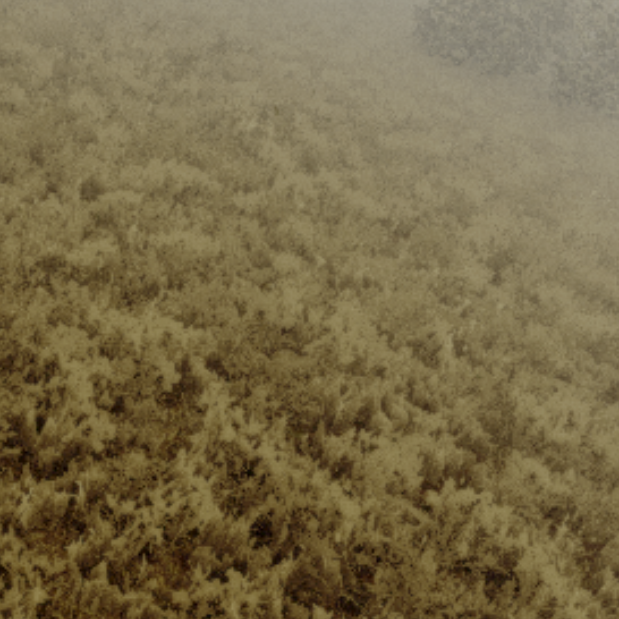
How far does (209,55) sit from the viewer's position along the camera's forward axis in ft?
46.9

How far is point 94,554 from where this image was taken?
495cm

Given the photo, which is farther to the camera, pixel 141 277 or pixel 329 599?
pixel 141 277

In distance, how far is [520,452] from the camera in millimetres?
7795

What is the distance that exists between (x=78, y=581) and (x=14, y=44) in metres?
8.85

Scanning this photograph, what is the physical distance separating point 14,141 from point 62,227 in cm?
191

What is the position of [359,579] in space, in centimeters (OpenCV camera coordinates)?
(26, 182, 591)

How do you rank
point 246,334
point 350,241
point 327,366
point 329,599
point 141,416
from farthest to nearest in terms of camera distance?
point 350,241 > point 327,366 > point 246,334 > point 141,416 > point 329,599

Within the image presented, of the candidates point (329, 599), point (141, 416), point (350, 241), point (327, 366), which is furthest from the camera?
point (350, 241)

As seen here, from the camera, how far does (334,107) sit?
13.9 meters

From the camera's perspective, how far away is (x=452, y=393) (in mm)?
7848

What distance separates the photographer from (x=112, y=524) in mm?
5092

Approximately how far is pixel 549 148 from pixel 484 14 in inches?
280

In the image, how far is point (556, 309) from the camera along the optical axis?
395 inches

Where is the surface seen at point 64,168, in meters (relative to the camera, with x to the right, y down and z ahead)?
(-3.00, -1.70, 8.47)

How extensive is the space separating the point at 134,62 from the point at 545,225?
7.35 meters

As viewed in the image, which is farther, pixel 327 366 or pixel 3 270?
pixel 327 366

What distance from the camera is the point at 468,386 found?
8069 mm

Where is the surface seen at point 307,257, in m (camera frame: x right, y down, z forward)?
(-0.07, -0.70, 9.40)

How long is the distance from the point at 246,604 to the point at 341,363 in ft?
8.81

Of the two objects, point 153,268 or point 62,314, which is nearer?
point 62,314

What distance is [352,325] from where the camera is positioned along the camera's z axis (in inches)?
286

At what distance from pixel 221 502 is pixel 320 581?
811 millimetres
